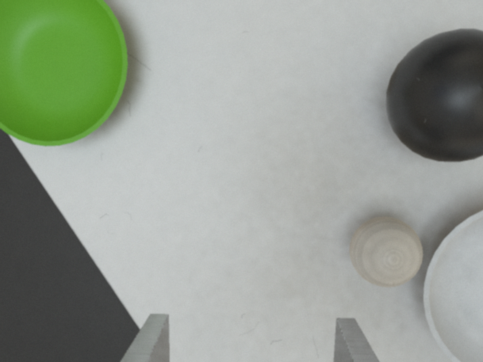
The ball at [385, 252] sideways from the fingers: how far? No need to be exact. 0.07 meters to the right.
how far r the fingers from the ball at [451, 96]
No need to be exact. About 0.14 meters.
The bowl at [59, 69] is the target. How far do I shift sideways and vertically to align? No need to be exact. 0.13 meters to the left / 0.11 meters up.
